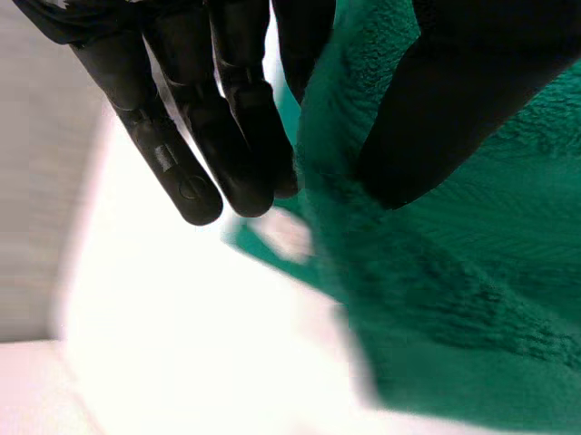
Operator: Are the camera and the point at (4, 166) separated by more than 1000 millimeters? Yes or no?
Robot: No
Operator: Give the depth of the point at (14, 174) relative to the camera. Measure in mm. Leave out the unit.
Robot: 514
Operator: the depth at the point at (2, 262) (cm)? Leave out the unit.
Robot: 52.9
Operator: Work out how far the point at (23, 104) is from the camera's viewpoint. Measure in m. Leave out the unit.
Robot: 0.502
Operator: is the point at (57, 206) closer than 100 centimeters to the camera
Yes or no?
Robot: Yes
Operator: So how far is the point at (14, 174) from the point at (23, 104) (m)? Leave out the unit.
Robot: 0.101
